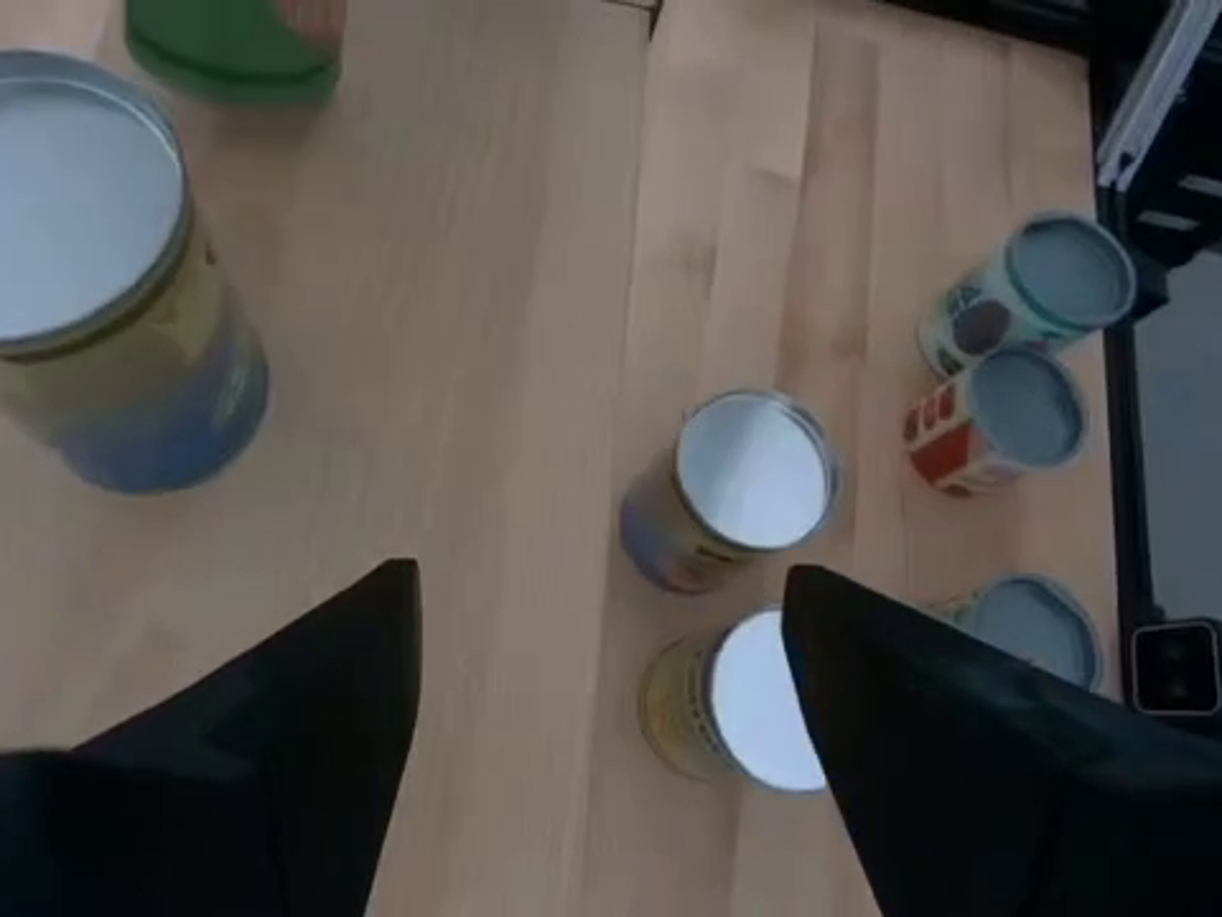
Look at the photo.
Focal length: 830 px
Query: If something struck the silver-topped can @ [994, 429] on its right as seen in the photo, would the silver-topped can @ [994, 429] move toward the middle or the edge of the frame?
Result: The middle
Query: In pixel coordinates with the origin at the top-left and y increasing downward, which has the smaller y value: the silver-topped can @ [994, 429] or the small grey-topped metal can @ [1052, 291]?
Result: The small grey-topped metal can
